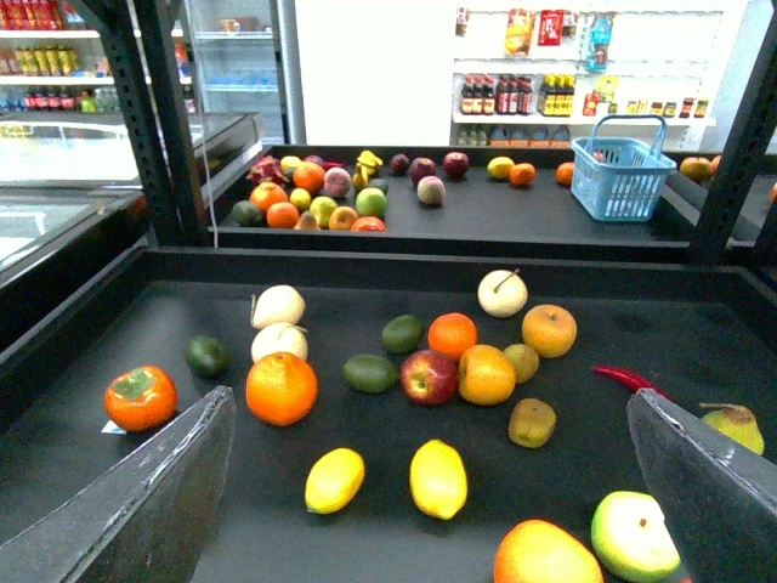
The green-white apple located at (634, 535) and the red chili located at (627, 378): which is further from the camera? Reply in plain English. Seen from the camera, of the green-white apple located at (634, 535) and the red chili located at (627, 378) the further one is the red chili.
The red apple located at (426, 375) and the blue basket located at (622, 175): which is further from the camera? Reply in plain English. Seen from the camera, of the red apple located at (426, 375) and the blue basket located at (622, 175) the further one is the blue basket.
